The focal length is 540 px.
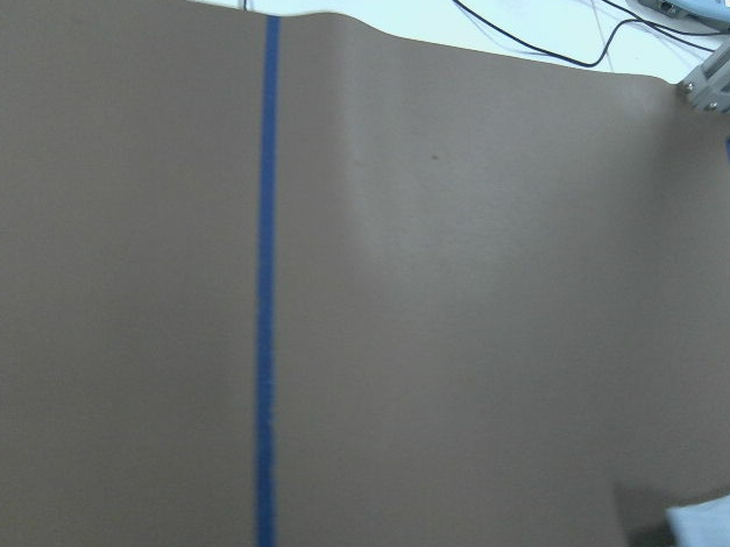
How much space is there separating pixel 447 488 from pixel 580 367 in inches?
4.79

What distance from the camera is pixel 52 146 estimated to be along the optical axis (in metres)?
0.34

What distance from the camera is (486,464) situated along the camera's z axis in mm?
310

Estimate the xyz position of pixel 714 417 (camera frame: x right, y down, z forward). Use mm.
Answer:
(231, 95, 356)

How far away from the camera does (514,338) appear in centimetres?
34.9

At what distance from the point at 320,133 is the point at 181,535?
26.5cm

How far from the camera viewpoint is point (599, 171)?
1.410ft

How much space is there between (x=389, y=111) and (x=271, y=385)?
224mm

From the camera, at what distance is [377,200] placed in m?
0.37

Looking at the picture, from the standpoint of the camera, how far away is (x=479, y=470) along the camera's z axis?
0.31 metres

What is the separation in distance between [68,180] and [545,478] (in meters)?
0.34

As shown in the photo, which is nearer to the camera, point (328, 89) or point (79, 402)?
point (79, 402)

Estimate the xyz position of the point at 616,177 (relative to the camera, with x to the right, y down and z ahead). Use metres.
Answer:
(0.200, -0.076, 0.431)

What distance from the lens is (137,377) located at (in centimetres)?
28.9

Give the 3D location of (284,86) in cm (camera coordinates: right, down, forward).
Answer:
(-5.8, -13.6, 39.5)

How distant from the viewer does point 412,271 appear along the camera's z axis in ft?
1.16

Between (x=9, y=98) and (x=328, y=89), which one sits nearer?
(x=9, y=98)

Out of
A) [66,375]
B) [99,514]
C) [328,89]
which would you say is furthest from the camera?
[328,89]

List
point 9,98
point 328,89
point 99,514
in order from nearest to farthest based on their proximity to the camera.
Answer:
point 99,514
point 9,98
point 328,89

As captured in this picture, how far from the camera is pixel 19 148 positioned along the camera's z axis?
1.079 ft

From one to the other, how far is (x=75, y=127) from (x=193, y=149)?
7.4 centimetres

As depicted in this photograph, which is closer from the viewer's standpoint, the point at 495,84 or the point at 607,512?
the point at 607,512

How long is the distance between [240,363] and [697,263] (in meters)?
0.34
